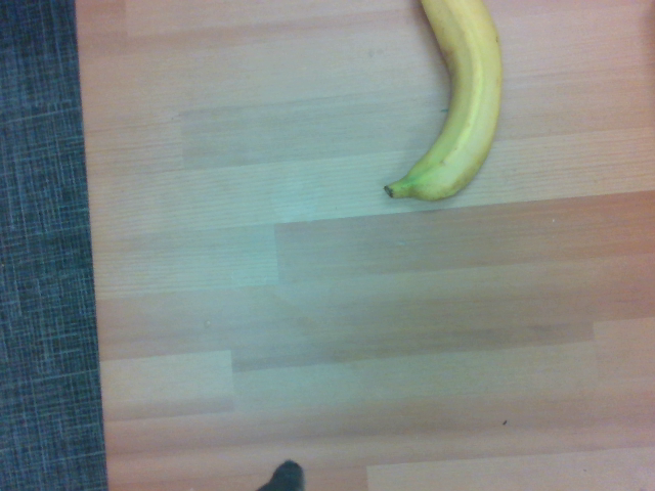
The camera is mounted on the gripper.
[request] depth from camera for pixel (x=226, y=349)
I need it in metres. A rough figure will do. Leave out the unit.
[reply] 0.44
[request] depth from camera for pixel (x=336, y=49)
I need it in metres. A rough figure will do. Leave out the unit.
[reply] 0.45
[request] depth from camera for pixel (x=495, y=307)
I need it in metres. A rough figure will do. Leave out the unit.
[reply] 0.43
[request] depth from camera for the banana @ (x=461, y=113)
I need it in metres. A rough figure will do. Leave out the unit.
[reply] 0.42
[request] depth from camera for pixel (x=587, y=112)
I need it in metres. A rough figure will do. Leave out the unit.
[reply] 0.44
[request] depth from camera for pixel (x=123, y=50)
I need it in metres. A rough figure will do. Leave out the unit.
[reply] 0.45
